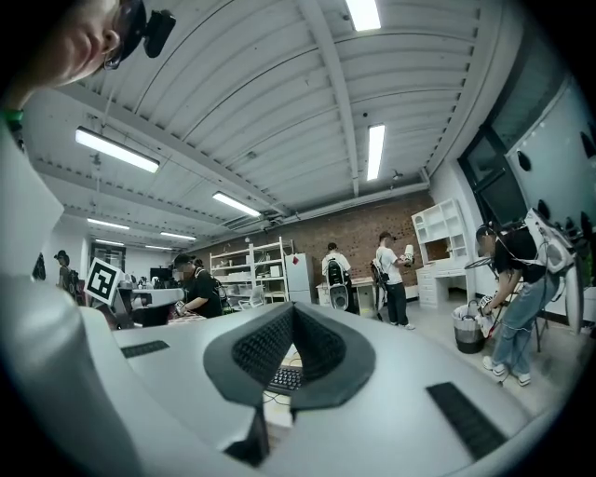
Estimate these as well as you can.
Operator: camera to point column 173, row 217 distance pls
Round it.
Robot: About 332 centimetres from the camera.
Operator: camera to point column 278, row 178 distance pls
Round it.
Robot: About 262 centimetres from the camera.
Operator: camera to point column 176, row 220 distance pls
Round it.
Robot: About 351 centimetres from the camera.
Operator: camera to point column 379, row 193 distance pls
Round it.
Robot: About 291 centimetres from the camera.
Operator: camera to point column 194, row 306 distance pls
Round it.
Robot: About 123 centimetres from the camera.
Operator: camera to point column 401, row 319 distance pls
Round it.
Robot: About 169 centimetres from the camera.
